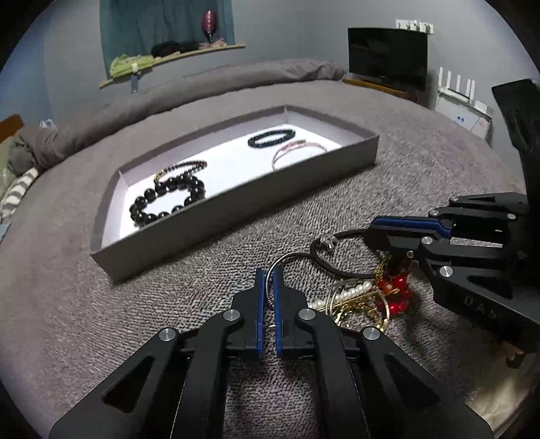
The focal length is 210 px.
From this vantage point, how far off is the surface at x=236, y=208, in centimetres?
15.2 centimetres

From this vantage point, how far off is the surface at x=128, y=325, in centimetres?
10.3 centimetres

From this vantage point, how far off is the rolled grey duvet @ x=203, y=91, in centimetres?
66.9 centimetres

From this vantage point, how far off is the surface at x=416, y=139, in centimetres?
26.7 centimetres

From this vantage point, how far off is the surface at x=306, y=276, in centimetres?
12.5 centimetres

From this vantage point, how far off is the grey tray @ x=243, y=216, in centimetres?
16.0 centimetres

